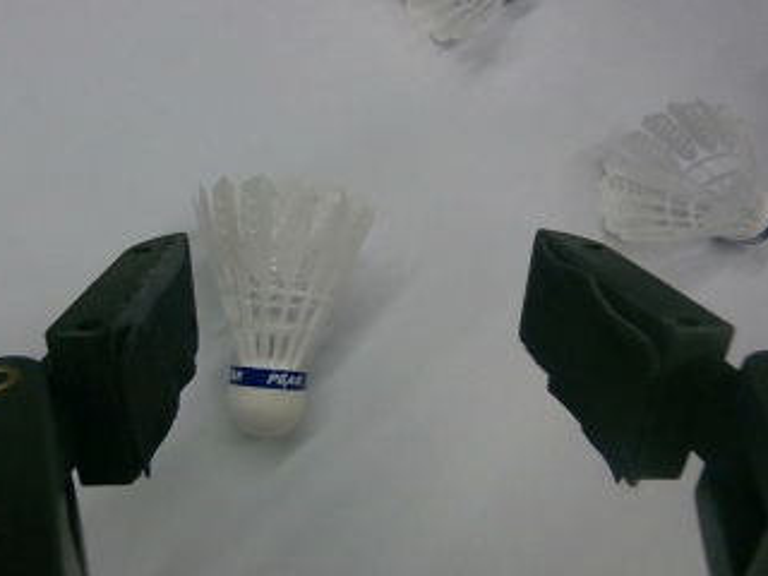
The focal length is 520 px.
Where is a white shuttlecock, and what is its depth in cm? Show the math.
Location: (682, 190)
Edges: (696, 235), (699, 101)
Size in the image = sqrt((699 - 696)**2 + (235 - 101)**2) = 134 px
Real size ~ 5.8 cm
Distance = focal length * real size / size in the image = 520 * 5.8 / 134 = 22.5 cm
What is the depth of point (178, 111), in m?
0.23
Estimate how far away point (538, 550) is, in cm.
18.0
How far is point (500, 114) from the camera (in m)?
0.26
